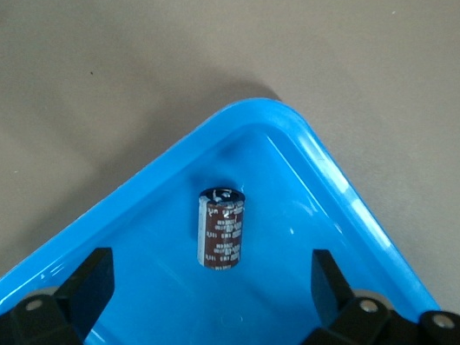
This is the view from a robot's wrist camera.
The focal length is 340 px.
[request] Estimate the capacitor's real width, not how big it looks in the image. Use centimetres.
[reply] about 2.8 cm
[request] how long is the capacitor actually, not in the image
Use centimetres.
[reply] about 5.2 cm
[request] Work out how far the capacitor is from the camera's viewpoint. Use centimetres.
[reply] about 20.8 cm
